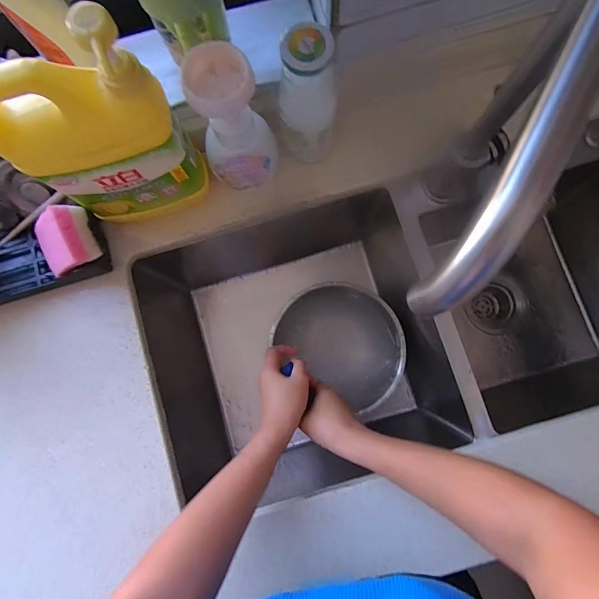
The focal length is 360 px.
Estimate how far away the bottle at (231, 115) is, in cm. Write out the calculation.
Opposite edges: (204, 42), (252, 187)
True size ≈ 16.6 cm
Size in pixels = √((252 - 204)² + (187 - 42)²) = 153 px
Depth = focal length × true size / size in pixels = 360 × 16.6 / 153 = 39.1 cm
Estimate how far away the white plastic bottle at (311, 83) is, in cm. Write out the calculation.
Opposite edges: (307, 21), (307, 162)
True size ≈ 15.3 cm
Size in pixels = 162 - 21 = 141 px
Depth = focal length × true size / size in pixels = 360 × 15.3 / 141 = 39.1 cm
